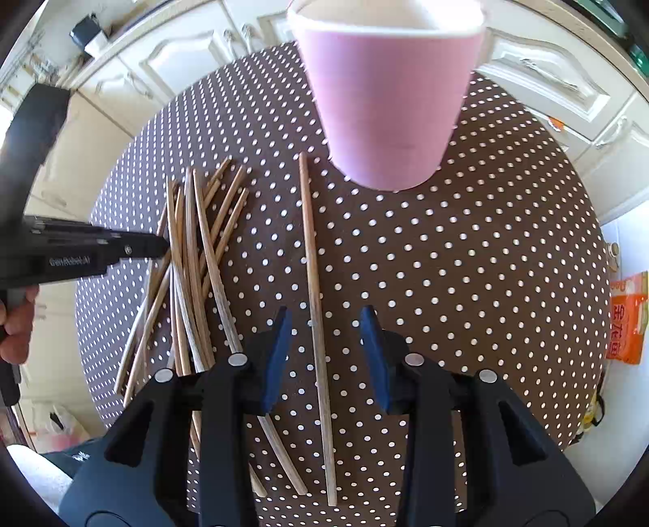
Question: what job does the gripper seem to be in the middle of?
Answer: it looks like it's picking up thin sticks from the table, maybe to put them in the cup.

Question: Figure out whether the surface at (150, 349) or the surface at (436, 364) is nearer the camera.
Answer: the surface at (436, 364)

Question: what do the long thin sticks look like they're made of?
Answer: wood

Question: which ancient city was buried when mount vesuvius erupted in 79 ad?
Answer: pompeii was buried by that eruption, along with nearby herculaneum.

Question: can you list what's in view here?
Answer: there's a pink cup, a bunch of thin sticks, a round table with a polka dot cover, black grippers with blue tips, white cabinets and an orange packet.

